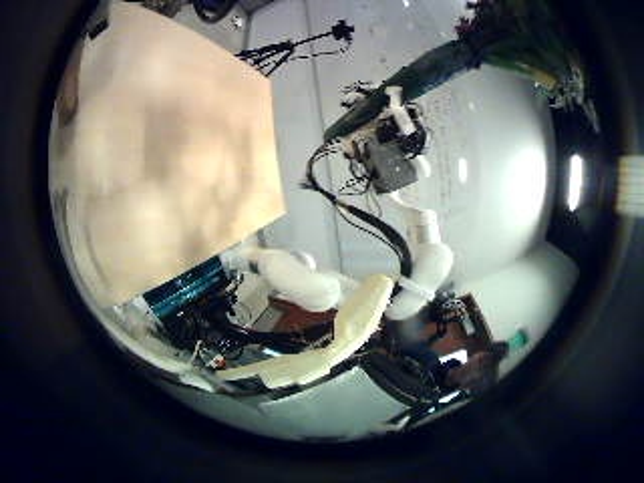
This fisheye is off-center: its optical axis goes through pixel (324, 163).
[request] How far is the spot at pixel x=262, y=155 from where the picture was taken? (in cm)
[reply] approx. 70.3 cm
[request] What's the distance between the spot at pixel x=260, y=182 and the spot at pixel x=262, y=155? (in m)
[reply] approx. 0.128 m
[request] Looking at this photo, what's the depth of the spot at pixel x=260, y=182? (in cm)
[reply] approx. 66.2 cm
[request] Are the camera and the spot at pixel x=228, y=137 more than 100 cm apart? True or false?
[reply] false
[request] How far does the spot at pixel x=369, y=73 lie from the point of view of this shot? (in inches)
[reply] approx. 42.7 in
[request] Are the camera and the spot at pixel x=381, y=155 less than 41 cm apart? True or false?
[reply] true
